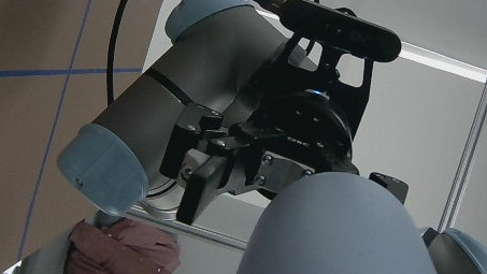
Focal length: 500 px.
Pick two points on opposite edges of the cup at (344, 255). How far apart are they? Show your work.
Real span ~ 5.6 cm
Endpoints: (243, 255), (429, 255)
Apparent span = 429 - 243 = 186 px
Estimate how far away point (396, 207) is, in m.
0.17
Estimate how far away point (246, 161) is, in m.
0.29
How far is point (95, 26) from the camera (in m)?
1.03
